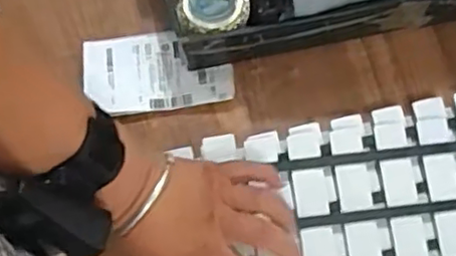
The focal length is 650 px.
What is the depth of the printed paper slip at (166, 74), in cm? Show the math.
Edge pixels: (82, 82), (232, 66)
Actual span ≈ 13.8 cm
Span in pixels = √((232 - 82)² + (82 - 66)²) = 151 px
Distance = focal length · actual span / span in pixels = 650 · 13.8 / 151 = 59.4 cm
